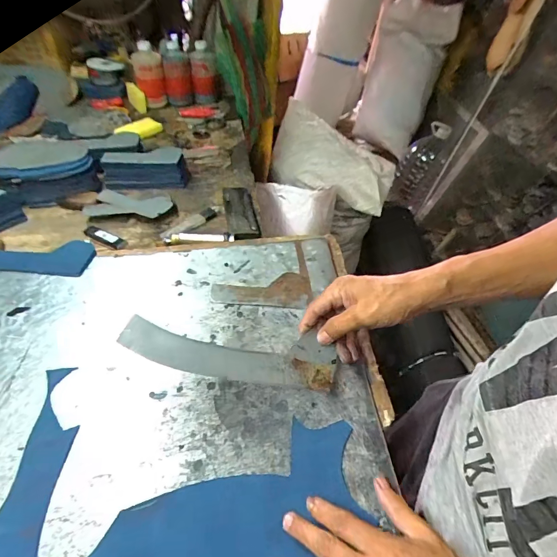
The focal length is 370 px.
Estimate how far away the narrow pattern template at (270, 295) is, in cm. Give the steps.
Edges: (211, 287), (312, 294)
Real size: about 14.7 cm
Size in pixels = sqrt((312 - 211)^2 + (294 - 287)^2) = 101 px
Distance = focal length * real size / size in pixels = 370 * 14.7 / 101 = 53.9 cm
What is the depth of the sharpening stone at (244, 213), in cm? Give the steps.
Edges: (236, 187), (244, 239)
Real size: about 9.8 cm
Size in pixels = sqrt((244 - 236)^2 + (239 - 187)^2) = 53 px
Distance = focal length * real size / size in pixels = 370 * 9.8 / 53 = 68.4 cm
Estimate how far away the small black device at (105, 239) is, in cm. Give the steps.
Edges: (85, 229), (125, 247)
Real size: about 7.5 cm
Size in pixels = sqrt((125 - 85)^2 + (247 - 229)^2) = 44 px
Distance = focal length * real size / size in pixels = 370 * 7.5 / 44 = 63.1 cm
